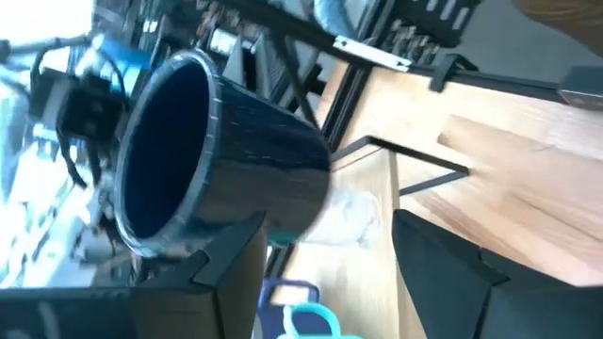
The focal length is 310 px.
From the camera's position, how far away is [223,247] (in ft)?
0.25

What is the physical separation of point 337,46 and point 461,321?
0.61 meters

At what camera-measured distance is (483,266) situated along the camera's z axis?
6.5 centimetres

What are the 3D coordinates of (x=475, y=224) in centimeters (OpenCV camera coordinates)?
(21.8, 6.6, 38.6)

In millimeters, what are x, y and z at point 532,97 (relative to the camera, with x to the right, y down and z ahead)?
(272, -90, 359)

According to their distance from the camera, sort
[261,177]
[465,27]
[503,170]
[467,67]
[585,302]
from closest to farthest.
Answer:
[585,302] < [261,177] < [503,170] < [467,67] < [465,27]

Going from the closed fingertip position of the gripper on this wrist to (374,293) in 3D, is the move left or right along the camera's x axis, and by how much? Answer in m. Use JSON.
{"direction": "right", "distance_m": 0.062}

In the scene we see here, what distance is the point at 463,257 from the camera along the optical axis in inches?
2.74

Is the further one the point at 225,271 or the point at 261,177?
the point at 261,177

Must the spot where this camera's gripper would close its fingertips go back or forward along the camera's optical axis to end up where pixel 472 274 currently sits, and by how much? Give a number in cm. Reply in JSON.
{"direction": "back", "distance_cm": 4.6}

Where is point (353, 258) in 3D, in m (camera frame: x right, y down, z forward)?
(0.058, 0.099, 0.353)

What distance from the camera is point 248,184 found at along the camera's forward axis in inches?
5.70

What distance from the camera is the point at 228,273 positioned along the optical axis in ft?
0.21

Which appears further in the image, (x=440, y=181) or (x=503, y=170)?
(x=440, y=181)

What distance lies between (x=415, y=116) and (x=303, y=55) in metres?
0.38

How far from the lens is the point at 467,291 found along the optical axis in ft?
0.22

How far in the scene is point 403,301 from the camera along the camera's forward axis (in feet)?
0.94

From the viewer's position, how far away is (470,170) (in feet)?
1.34

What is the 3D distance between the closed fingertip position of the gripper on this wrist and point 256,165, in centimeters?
5.3

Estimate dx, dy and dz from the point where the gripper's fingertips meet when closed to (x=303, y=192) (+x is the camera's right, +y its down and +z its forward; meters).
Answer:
(-0.010, -0.008, 0.058)

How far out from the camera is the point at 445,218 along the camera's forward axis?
0.42 metres

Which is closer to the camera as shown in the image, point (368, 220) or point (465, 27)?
point (368, 220)

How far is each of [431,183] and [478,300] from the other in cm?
42.6

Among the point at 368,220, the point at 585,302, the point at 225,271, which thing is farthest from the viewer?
the point at 368,220

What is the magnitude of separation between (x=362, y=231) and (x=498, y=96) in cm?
26.0

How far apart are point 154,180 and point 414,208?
0.39 m

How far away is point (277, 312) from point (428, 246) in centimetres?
31.7
